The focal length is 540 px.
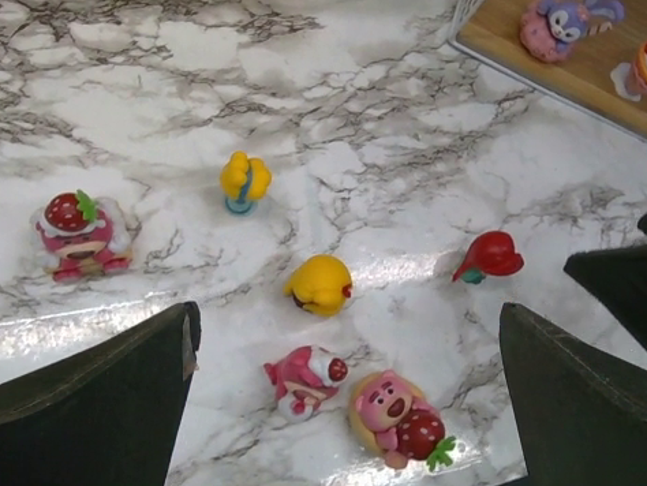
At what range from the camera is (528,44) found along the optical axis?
453 mm

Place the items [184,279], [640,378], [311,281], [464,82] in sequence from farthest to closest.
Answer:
[464,82] > [184,279] > [311,281] > [640,378]

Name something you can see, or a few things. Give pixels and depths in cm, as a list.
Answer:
- pink figures [302, 382]: 31.7 cm
- strawberry [401, 417]: 33.7 cm
- yellow duck [320, 284]: 33.0 cm

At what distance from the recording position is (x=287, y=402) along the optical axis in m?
0.34

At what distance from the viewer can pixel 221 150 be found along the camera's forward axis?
15.48 inches

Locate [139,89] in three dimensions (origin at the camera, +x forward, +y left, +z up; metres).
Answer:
(0.391, 0.129, 0.109)

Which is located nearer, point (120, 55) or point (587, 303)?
point (120, 55)

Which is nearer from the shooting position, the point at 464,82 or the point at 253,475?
the point at 253,475

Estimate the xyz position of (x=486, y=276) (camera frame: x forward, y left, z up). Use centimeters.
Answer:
(41.5, -13.0, -2.7)

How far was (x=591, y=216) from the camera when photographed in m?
0.46

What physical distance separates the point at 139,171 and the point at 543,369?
327 mm

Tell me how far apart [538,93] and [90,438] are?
479 millimetres

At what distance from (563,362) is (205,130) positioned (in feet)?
1.12

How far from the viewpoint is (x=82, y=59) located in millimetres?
387

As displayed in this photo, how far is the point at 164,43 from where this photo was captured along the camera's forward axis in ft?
1.32

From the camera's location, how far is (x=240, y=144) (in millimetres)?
398

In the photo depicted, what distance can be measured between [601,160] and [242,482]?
0.41 metres

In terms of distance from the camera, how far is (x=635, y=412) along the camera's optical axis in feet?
0.23
